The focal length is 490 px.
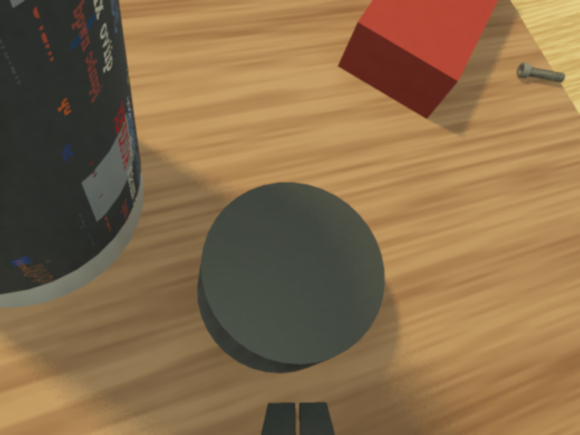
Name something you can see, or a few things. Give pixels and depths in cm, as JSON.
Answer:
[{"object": "block", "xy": [415, 47], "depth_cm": 16.8}, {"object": "bolt", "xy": [538, 72], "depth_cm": 20.4}, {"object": "cap", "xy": [289, 277], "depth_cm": 12.5}]

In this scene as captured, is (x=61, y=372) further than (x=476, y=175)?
No

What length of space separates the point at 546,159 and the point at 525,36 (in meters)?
0.06

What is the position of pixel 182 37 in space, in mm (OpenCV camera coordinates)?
(-39, -65, 177)

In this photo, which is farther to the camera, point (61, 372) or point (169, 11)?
point (169, 11)

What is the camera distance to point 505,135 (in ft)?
0.63

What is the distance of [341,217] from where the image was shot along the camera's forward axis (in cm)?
13.4

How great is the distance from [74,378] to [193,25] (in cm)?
12.7

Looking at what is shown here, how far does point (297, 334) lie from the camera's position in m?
0.12

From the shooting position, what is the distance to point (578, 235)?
181mm

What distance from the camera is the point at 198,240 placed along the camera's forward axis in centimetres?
14.9

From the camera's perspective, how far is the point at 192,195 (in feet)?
0.51

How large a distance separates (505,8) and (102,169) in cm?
20.3

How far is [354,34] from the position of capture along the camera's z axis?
0.17 metres

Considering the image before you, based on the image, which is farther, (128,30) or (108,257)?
(128,30)

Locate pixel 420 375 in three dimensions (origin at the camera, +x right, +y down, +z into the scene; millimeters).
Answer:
(40, 48, 148)

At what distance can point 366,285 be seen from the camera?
0.13 m

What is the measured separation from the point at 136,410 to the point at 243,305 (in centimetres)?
4.2
